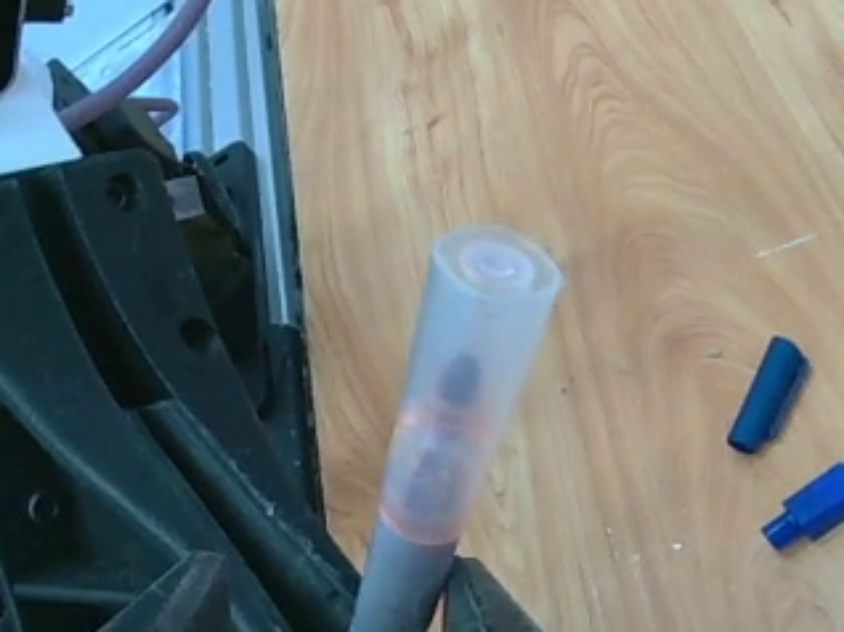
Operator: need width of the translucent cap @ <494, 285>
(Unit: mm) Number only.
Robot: 12
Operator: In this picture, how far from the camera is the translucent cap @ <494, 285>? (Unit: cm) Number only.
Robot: 10.4
